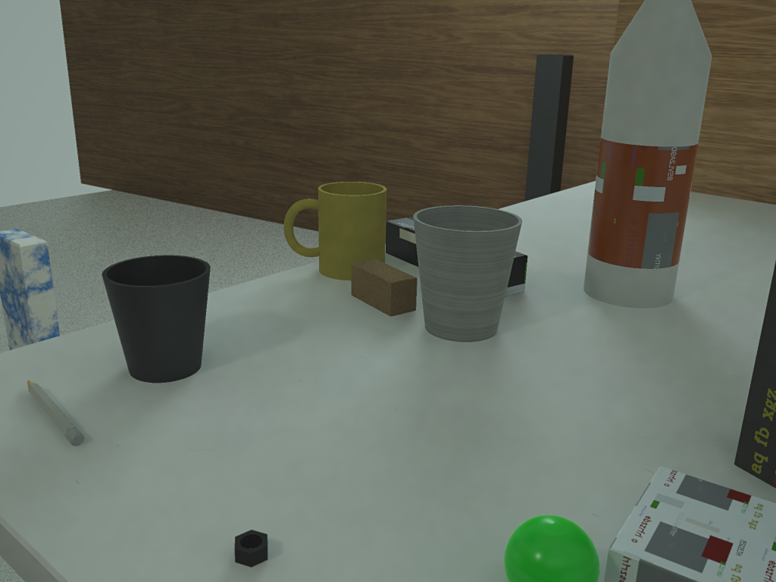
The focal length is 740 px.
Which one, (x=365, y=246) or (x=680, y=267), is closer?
(x=365, y=246)

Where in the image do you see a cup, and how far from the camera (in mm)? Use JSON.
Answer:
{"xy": [160, 314], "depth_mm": 523}

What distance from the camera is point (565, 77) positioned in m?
3.224

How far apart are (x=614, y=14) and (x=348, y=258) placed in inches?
108.59

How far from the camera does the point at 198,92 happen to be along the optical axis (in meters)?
4.518

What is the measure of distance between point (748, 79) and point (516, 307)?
70.8cm

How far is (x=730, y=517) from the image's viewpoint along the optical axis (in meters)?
0.366

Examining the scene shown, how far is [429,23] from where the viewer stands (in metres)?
3.565

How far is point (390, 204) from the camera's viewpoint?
3969 millimetres

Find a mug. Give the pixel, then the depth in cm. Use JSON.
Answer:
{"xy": [344, 226], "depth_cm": 76.0}

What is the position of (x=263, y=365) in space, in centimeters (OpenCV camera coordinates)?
(-9.7, 5.8, 58.1)

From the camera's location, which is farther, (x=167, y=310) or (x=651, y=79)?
(x=651, y=79)

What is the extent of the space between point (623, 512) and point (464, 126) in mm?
3333

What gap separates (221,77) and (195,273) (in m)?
4.092

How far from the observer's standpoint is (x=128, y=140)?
4.995 m

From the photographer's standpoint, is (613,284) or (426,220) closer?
(426,220)

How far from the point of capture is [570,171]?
3.380 meters

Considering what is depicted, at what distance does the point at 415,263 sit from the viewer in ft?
2.719

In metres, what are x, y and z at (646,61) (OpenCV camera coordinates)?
(0.226, -0.201, 0.650)
